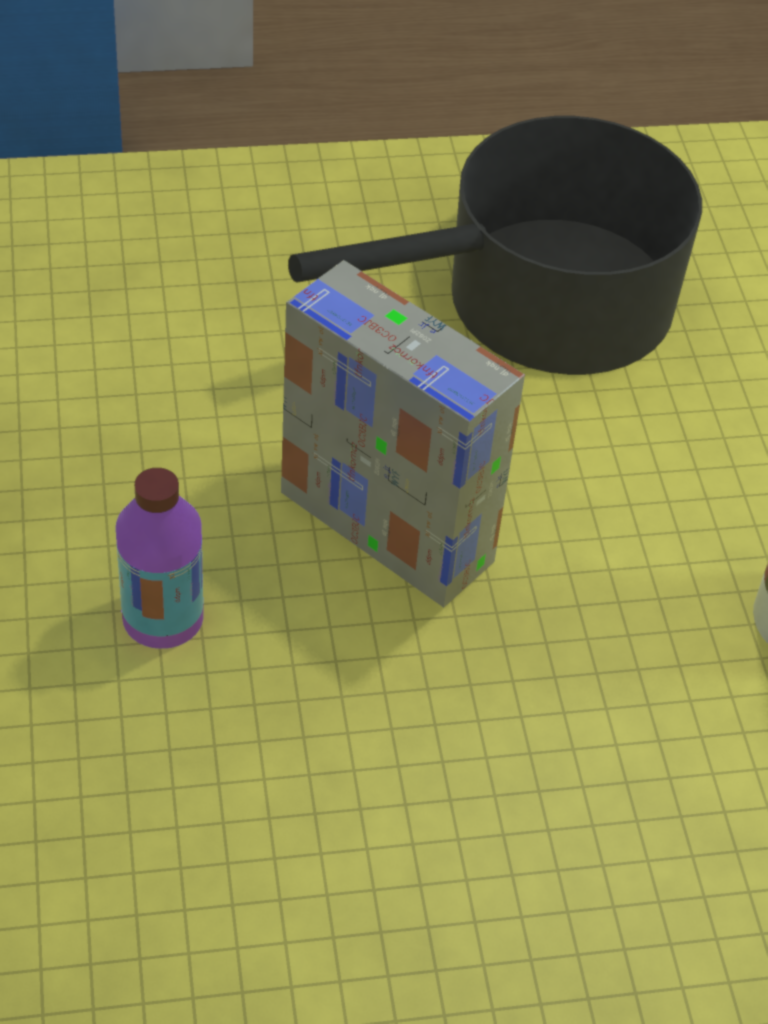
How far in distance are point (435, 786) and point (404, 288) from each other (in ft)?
1.649

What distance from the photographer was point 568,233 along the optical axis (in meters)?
1.697

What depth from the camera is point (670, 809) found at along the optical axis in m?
1.318

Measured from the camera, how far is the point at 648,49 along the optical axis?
307.3 cm

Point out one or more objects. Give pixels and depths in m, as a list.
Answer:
- bottle (160, 563): 1.307 m

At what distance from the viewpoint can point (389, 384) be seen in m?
1.303

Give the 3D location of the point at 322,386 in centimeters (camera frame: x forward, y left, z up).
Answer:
(136.0, 4.4, 8.9)

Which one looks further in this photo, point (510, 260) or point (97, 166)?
point (97, 166)

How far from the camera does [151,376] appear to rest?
61.35 inches

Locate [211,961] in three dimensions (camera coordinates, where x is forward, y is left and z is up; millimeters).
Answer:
(1223, 111, -288)

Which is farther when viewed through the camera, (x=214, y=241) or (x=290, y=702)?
(x=214, y=241)

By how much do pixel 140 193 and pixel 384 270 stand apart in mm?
235

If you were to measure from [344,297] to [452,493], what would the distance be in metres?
0.157

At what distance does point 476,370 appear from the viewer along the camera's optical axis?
1.297 meters

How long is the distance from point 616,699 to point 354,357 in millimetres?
312

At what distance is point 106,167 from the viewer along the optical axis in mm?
1725

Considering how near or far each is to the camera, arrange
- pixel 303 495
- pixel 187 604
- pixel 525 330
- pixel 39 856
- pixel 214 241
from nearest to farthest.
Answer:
pixel 39 856 < pixel 187 604 < pixel 303 495 < pixel 525 330 < pixel 214 241

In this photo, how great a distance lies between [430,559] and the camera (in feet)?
4.573
